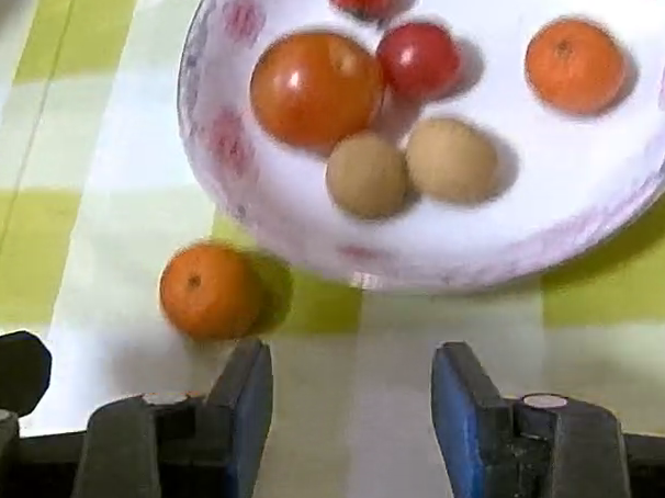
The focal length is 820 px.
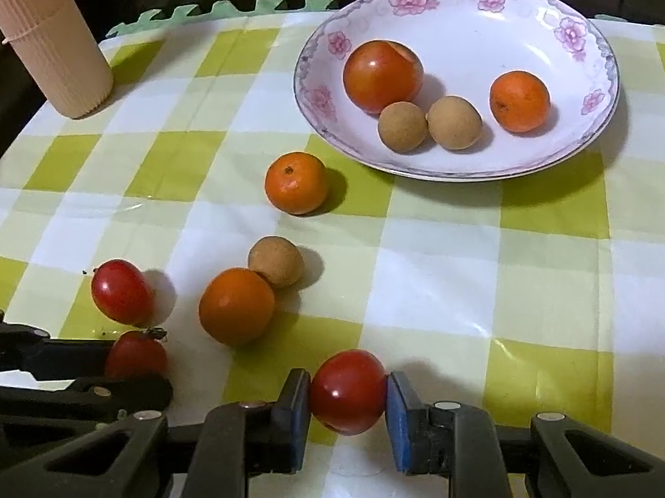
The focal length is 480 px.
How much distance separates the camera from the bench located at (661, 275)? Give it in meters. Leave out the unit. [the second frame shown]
0.193
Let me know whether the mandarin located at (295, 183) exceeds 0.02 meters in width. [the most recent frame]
yes
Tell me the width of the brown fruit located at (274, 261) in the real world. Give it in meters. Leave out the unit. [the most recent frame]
0.028
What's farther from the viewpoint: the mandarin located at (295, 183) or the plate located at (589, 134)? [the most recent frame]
mandarin
